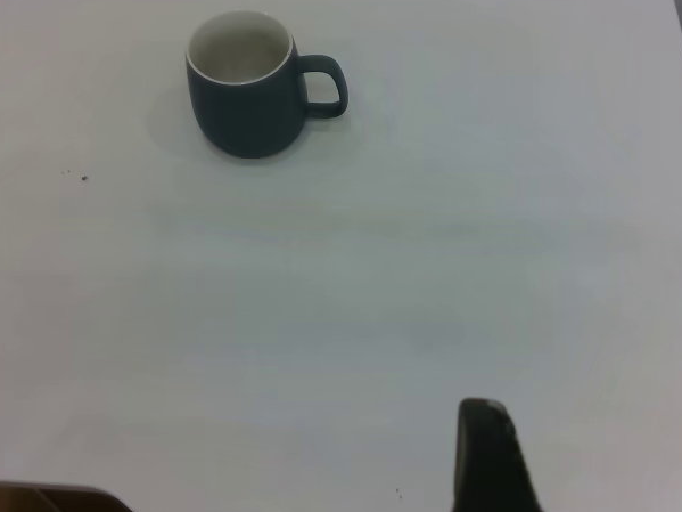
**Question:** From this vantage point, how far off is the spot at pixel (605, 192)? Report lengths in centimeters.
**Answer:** 55.5cm or so.

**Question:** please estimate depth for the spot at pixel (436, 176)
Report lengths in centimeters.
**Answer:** I'd say 56.8cm.

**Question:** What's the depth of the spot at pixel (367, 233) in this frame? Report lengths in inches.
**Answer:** About 21.4in from the camera.

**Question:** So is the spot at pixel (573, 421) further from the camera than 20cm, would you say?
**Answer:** yes

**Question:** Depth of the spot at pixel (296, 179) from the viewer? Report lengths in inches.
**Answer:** 22.5in.

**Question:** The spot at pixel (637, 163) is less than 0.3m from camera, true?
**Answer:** no

